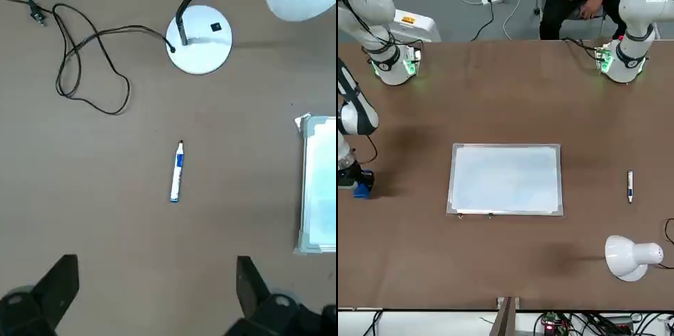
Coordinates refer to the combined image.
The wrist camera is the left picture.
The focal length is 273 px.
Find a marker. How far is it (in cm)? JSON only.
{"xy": [176, 173], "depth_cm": 59.4}
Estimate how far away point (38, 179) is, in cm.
61.6
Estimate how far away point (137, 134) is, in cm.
60.1
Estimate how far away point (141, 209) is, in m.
0.61
